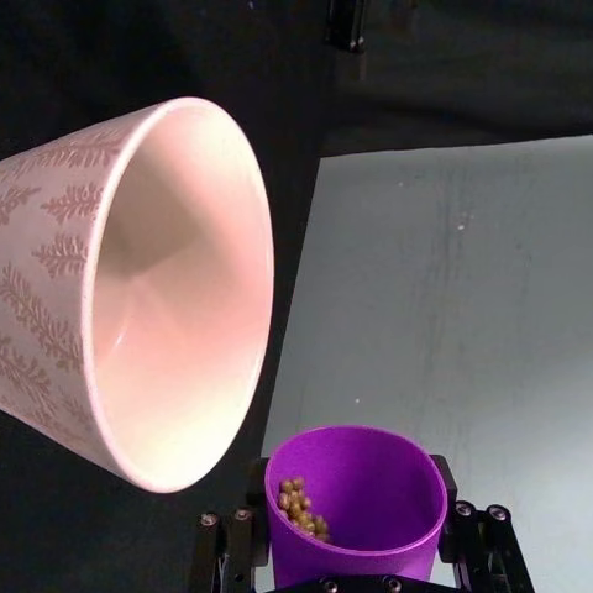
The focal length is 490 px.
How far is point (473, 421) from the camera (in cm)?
71.4
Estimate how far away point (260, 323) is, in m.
0.237
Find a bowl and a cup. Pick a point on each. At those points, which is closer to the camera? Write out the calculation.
Bowl: pixel (106, 284), depth ≈ 22.2 cm
Cup: pixel (352, 494), depth ≈ 16.2 cm
Compare the depths: 16.2 < 22.2
Answer: cup
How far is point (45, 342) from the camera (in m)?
0.122
